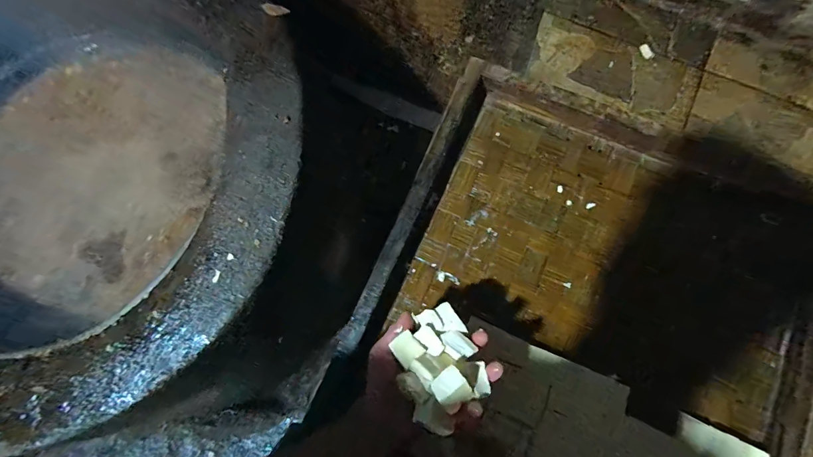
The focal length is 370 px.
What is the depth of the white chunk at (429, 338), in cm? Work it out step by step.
Opposite edges: (419, 328), (440, 354)
Actual size ≈ 3.7 cm
Size in pixels = √((440 − 419)² + (354 − 328)²) = 33 px
Depth = focal length × actual size ÷ size in pixels = 370 × 3.7 ÷ 33 = 41.5 cm
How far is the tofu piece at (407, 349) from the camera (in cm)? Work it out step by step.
Opposite edges: (395, 336), (415, 359)
Actual size ≈ 3.3 cm
Size in pixels = √((415 − 395)² + (359 − 336)²) = 30 px
Depth = focal length × actual size ÷ size in pixels = 370 × 3.3 ÷ 30 = 40.7 cm
